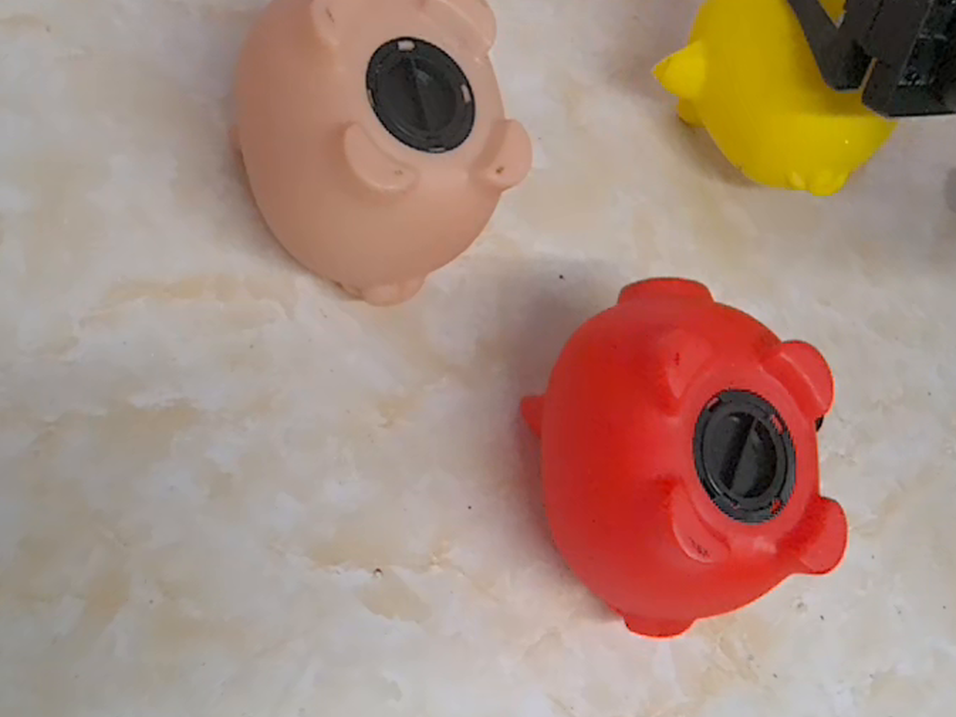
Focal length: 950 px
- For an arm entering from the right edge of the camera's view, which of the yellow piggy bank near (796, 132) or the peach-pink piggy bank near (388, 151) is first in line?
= the yellow piggy bank
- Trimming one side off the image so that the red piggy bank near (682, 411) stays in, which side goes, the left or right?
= left
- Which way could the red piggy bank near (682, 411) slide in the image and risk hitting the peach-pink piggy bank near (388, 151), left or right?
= left
